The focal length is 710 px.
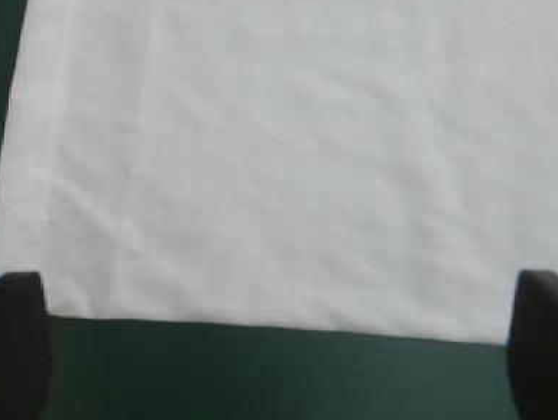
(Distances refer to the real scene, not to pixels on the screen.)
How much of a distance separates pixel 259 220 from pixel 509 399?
12.1 cm

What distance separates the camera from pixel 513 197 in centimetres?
30.5

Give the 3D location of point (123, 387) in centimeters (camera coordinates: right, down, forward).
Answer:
(-6.0, 6.7, 28.5)

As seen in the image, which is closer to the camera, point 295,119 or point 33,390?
point 33,390

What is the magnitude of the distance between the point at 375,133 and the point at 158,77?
0.315ft

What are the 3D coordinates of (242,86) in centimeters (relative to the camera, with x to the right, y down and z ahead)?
(-1.6, -5.3, 30.5)

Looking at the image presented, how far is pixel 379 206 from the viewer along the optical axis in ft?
0.97

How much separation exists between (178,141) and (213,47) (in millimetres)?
45

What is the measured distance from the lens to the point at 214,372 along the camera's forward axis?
0.29 m

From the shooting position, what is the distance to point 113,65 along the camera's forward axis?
30.3 cm

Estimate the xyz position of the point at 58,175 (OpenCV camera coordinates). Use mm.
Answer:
(-90, -14, 293)

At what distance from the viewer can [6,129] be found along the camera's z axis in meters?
0.29

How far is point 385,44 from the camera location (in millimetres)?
310

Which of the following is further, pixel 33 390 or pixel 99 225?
pixel 99 225

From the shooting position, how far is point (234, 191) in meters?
0.30

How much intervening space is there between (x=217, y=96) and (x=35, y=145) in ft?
0.26

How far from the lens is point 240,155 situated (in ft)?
0.98

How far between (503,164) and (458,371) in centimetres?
8.8

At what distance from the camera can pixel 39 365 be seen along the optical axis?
0.12 meters

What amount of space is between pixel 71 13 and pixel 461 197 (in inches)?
7.30

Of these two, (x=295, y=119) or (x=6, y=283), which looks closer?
(x=6, y=283)
